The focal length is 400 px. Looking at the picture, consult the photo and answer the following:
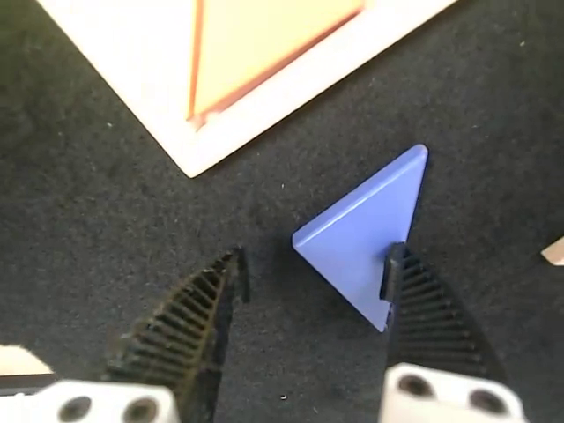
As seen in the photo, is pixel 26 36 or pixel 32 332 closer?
pixel 26 36

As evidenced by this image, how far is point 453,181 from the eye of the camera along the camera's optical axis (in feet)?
0.401

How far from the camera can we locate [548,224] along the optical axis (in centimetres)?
12.9

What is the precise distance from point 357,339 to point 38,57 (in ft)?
0.454

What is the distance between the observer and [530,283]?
0.458 ft

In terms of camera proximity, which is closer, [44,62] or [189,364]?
[189,364]

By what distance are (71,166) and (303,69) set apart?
75 mm

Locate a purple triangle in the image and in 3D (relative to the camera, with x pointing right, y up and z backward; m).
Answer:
[360, 233], at (0.027, -0.009, -0.128)

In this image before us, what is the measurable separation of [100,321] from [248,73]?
10.8cm

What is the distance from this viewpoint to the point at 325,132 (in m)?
0.116

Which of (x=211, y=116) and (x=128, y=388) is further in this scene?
(x=211, y=116)

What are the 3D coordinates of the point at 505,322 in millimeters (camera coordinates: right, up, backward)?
(84, -43, -148)

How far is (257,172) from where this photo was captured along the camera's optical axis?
0.399ft

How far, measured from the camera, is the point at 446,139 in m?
0.116

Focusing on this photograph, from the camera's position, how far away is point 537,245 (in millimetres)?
132

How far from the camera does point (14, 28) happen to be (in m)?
0.103

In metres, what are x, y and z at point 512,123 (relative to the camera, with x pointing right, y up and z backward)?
(0.067, 0.023, -0.114)

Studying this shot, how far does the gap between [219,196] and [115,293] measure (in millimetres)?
56
